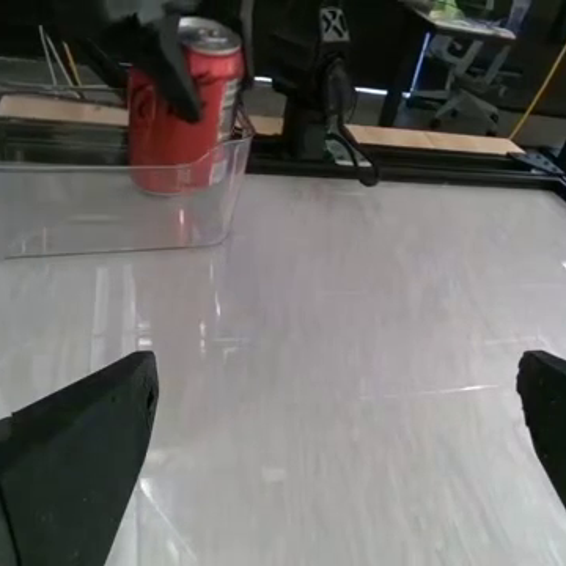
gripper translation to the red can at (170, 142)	10.8 centimeters left, 1.9 centimeters up, 32.5 centimeters forward
